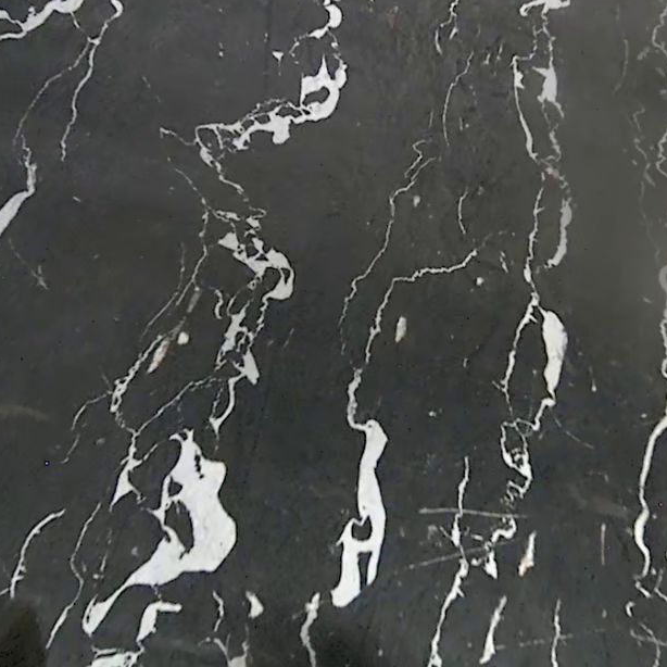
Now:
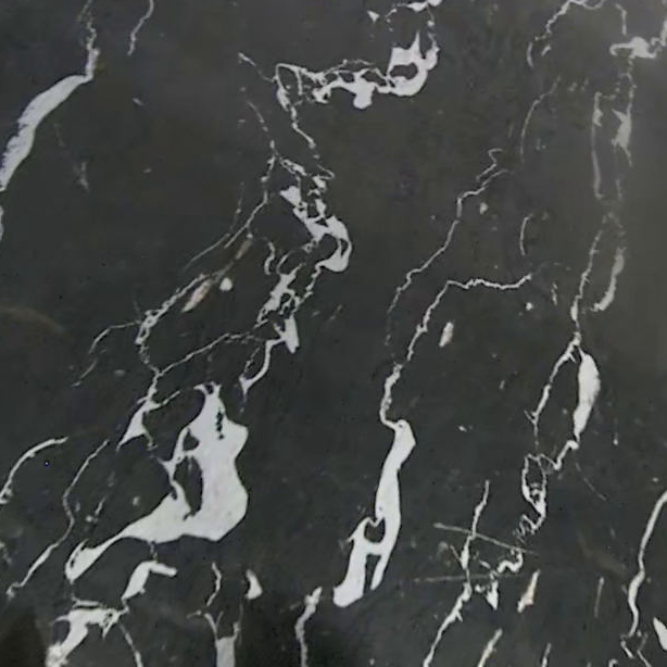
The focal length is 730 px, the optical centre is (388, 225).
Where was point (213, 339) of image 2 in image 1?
[179, 390]
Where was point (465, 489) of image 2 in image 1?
[444, 470]
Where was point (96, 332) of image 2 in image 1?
[74, 411]
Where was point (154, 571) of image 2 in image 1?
[161, 611]
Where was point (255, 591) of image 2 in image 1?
[257, 609]
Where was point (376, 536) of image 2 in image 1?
[364, 534]
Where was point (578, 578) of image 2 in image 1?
[577, 530]
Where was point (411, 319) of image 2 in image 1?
[363, 324]
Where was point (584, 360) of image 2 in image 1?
[547, 317]
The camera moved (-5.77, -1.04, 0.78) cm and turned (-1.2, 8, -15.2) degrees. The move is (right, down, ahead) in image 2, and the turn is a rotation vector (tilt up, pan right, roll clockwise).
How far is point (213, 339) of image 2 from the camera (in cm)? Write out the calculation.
Match in image 1: (179, 390)
Lens distortion: small, but non-square pixels can throw off triangulation
Estimated depth ≈ 21.8 cm
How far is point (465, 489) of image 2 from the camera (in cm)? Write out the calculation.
Match in image 1: (444, 470)
Lens distortion: small, but non-square pixels can throw off triangulation
Estimated depth ≈ 22.8 cm
